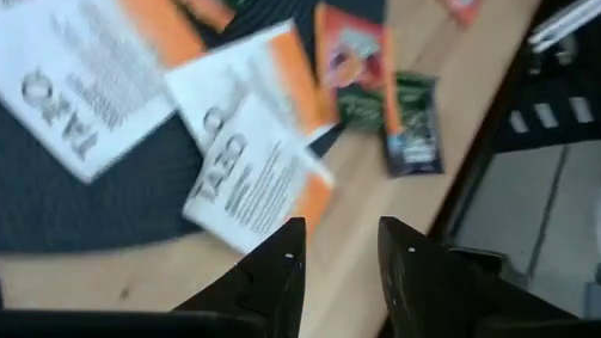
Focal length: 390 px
Along the camera's viewing axis, the surface at (224,307) is 6 cm out.
In camera coordinates, the surface at (252,133) has a depth of 19 cm.
The distance from the camera to the surface at (1,302) is 13 cm.
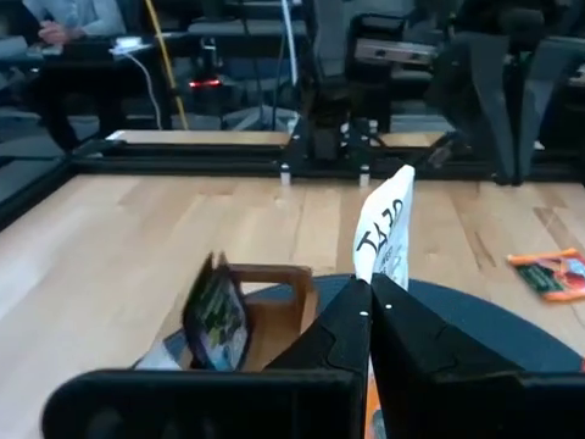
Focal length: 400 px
Along the camera's viewing axis, the surface at (265,224) is 45 cm out.
In camera coordinates, the surface at (160,90) has a depth of 186 cm.
The distance from the camera to the surface at (198,140) is 67 cm.
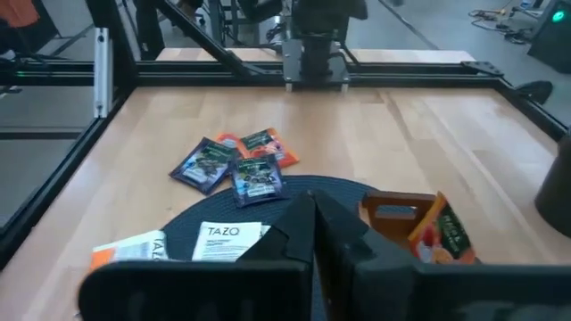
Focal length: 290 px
Along the camera's viewing axis, the surface at (545,141) is 46 cm out.
In camera coordinates, the surface at (301,34) has a depth of 51 cm.
The distance from the camera to the surface at (398,140) is 45 cm.
